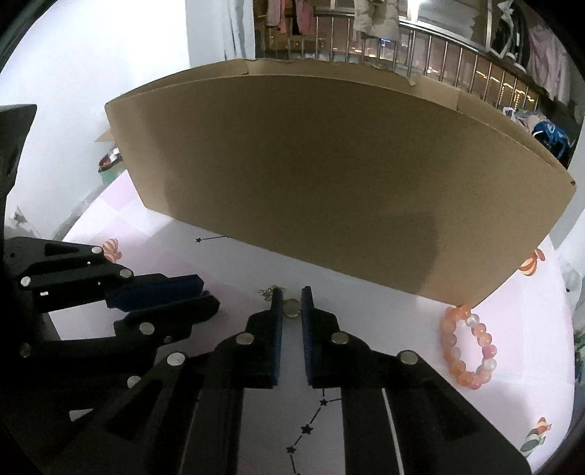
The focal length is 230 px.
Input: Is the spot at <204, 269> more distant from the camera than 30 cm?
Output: no
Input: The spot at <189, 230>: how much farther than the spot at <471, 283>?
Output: 7.0 cm
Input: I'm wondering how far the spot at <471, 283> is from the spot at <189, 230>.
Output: 20.7 cm
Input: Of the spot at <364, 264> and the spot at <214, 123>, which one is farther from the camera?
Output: the spot at <364, 264>
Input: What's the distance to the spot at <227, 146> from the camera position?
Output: 9.9 cm
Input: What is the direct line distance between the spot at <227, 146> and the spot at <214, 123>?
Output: 1.4 cm
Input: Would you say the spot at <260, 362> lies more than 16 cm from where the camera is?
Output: no
